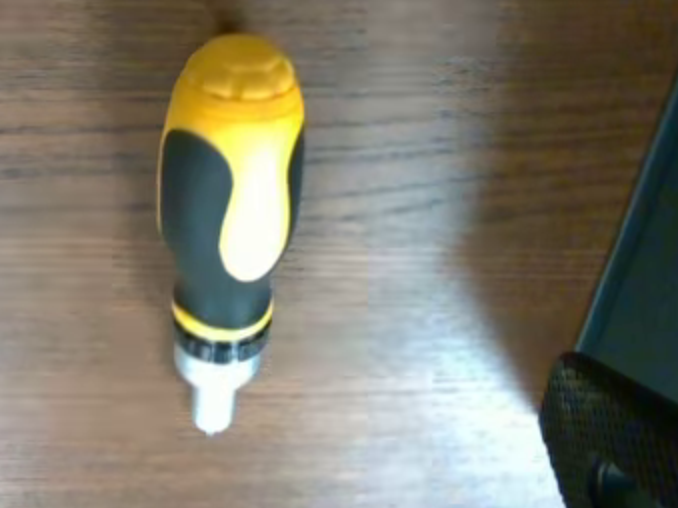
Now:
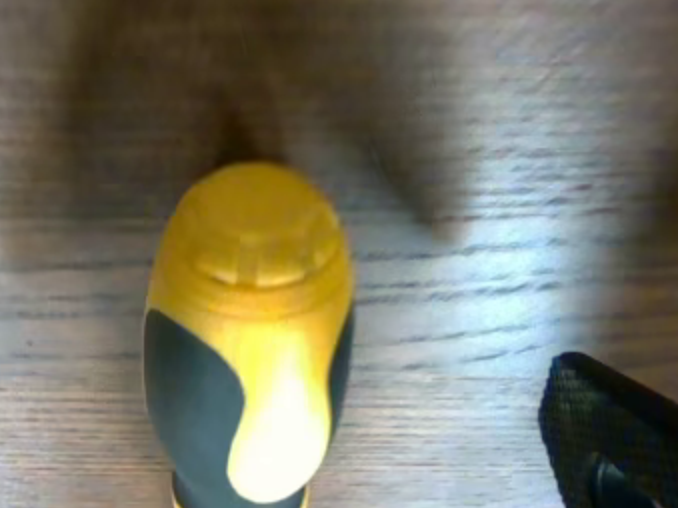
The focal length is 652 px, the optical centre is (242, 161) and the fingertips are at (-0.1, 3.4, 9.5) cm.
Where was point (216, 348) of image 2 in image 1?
[215, 144]
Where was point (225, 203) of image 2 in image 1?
[219, 52]
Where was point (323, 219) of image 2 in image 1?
[284, 65]
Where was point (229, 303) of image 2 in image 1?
[224, 110]
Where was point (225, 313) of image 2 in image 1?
[221, 117]
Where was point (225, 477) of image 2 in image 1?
[217, 252]
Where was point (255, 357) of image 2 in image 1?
[240, 149]
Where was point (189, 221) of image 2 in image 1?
[196, 64]
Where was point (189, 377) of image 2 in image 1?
[193, 172]
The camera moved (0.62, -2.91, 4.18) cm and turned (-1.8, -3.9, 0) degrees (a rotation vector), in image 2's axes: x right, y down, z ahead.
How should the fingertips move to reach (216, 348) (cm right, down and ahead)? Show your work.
Match in image 1: (215, 144)
Lens distortion: small
Corrected for the turn = (215, 144) rotated by (1.8, 3.9, 0) degrees = (259, 123)
Parallax in y = 123 - 348 = -225 px
Pixels from centre = 123 - 161 = -38 px
Depth = (focal length * move down - pixels from centre * move ahead) / parallax = (652 * (-2.91) - (-38) * 4.18) / (-225) = (-1897.32 - (-158.84)) / (-225) = -1738.48 / (-225) = 7.7 cm
Right of the camera = (x - centre x) * depth / focal length = (216 - 242) * 7.7 / 652 = -0.3 cm
Down from the camera = (y - centre y) * depth / focal length = (348 - 161) * 7.7 / 652 = 2.2 cm
From the fingertips = (right, down, depth) - fingertips = (-0.3, 2.2, 7.7) - (-0.1, 3.4, 9.5) = (-0.2, -1.2, -1.8) cm
Between the fingers? no
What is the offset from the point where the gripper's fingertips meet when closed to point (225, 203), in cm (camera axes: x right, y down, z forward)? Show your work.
Match in image 1: (219, 52)
Lens distortion: small
Corrected for the turn = (219, 52) rotated by (1.8, 3.9, 0) degrees = (263, 31)
Parallax in y = 31 - 203 = -172 px
Pixels from centre = 31 - 161 = -130 px
Depth = (focal length * move down - pixels from centre * move ahead) / parallax = (652 * (-2.91) - (-130) * 4.18) / (-172) = (-1897.32 - (-543.4)) / (-172) = -1353.92 / (-172) = 7.9 cm
Right of the camera = (x - centre x) * depth / focal length = (225 - 242) * 7.9 / 652 = -0.2 cm
Down from the camera = (y - centre y) * depth / focal length = (203 - 161) * 7.9 / 652 = 0.5 cm
From the fingertips = (right, down, depth) - fingertips = (-0.2, 0.5, 7.9) - (-0.1, 3.4, 9.5) = (-0.1, -2.9, -1.6) cm
Between the fingers? no
